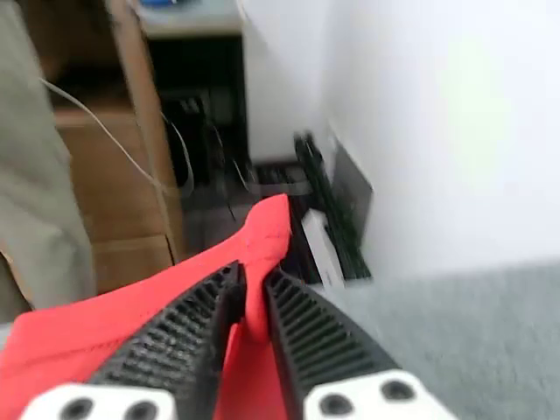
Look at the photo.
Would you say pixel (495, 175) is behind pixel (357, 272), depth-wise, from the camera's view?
No.
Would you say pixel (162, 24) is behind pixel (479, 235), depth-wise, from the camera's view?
Yes.
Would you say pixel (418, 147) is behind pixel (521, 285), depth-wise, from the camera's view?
Yes.
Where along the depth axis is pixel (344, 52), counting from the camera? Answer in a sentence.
That's 1052 millimetres.
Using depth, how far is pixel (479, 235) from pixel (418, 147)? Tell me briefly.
Approximately 216 millimetres.
